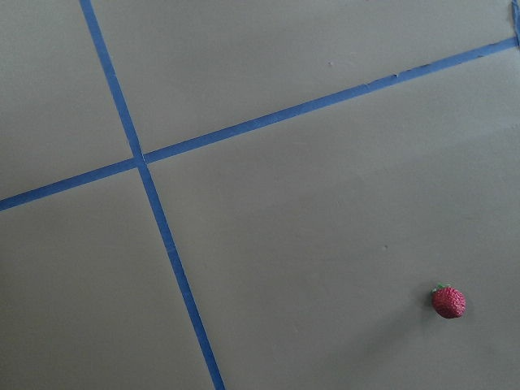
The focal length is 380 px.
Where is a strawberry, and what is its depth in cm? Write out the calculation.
Position in the image: (448, 301)
Edge pixels: (448, 285), (448, 318)
Span in the image = 318 - 285 = 33 px
Actual span ≈ 3.2 cm
Distance = focal length * actual span / span in the image = 380 * 3.2 / 33 = 36.8 cm
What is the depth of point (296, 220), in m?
0.378
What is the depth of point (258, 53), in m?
0.367
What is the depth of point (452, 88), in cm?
37.8
